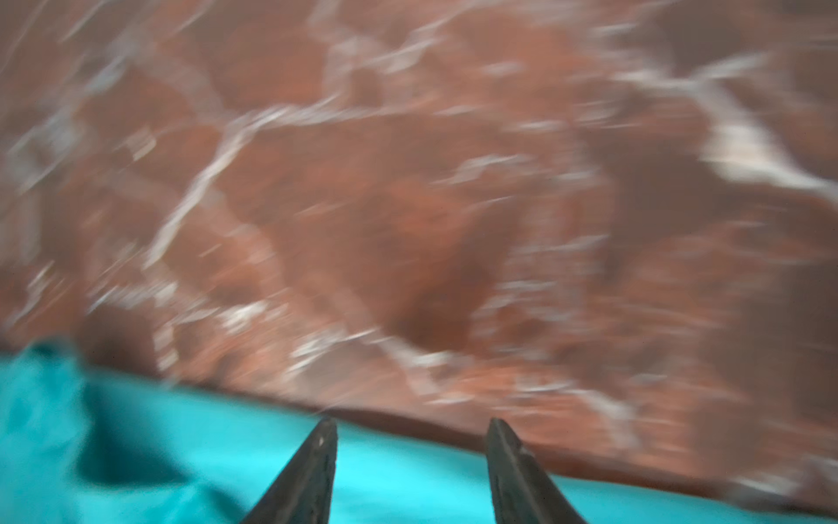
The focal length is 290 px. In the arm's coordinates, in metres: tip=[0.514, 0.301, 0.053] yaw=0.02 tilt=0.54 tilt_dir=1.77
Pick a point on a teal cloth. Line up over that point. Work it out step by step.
Teal cloth: pixel (123, 450)
Spot straight below the gripper: (416, 387)
Offset right in the image ≈ -0.139 m
Offset up in the image ≈ -0.029 m
Image right, in the arm's axes = (cos(yaw), sin(yaw)) = (cos(0.02), sin(0.02)) = (1.000, 0.020)
Image up, in the arm's axes = (-sin(yaw), cos(yaw)) = (-0.020, 1.000)
Move = offset right × image right + offset up × image up = -0.139 × (1.000, 0.020) + (-0.029) × (-0.020, 1.000) = (-0.138, -0.032) m
New position = tip + move = (0.514, 0.301) + (-0.138, -0.032) = (0.376, 0.269) m
Length of the move = √((-0.138)² + (-0.032)²) = 0.142 m
Lined up before moving (within 0.02 m)? 0.142 ≥ 0.02, so no
